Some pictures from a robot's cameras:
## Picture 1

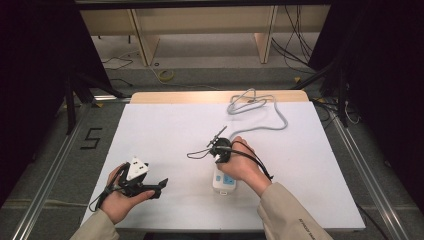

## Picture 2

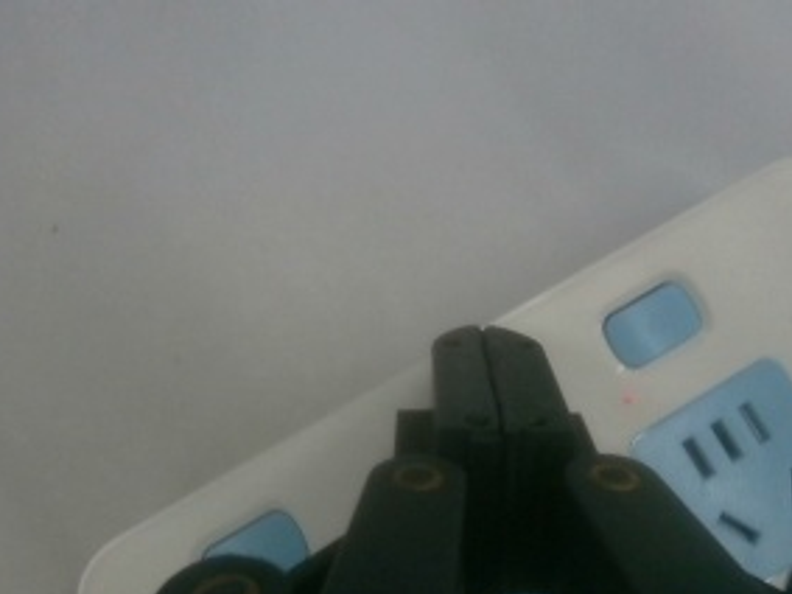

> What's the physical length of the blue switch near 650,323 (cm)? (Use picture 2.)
roughly 1.9 centimeters
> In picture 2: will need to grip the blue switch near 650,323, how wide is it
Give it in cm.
roughly 1.1 centimeters
